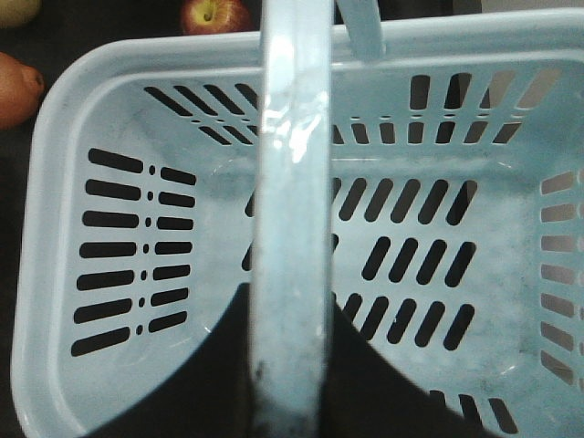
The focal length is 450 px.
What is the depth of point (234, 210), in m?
0.350
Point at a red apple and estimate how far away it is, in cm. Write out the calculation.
Position in the image: (203, 17)
Edges: (181, 17), (249, 17)
Apparent size = 249 - 181 = 68 px
Actual size ≈ 7.1 cm
Depth = focal length × actual size / apparent size = 450 × 7.1 / 68 = 47.0 cm
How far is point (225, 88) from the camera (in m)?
0.229
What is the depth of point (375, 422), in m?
0.064
